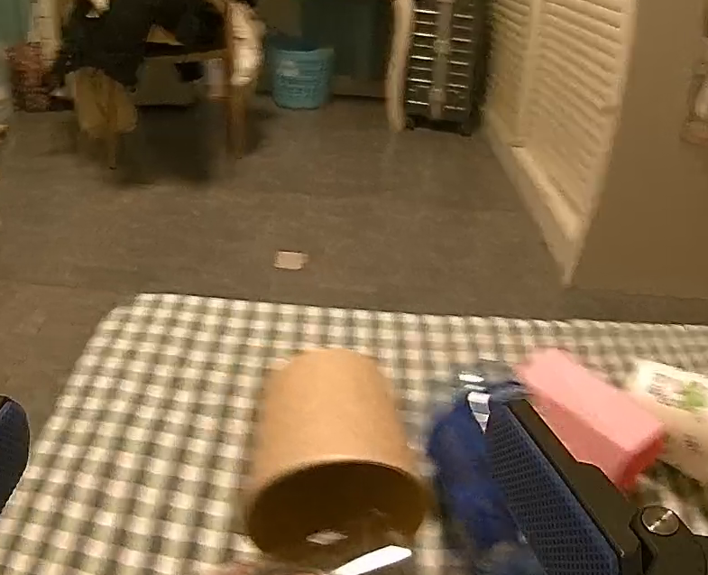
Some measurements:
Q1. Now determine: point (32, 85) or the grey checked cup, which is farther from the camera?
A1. I don't see any grey checked cup in this image.

Q2. Is point (229, 73) or point (575, 260) the nearer one?
A2. I'd say point (575, 260).

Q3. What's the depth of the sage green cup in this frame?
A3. I'd need a view that shows the sage green cup, and this one doesn't.

Q4. Can you see a brown paper cup?
A4. Yes

Q5. Length of the straight line joining point (605, 71) and point (679, 467)?
A5. It comes to 125.2 cm.

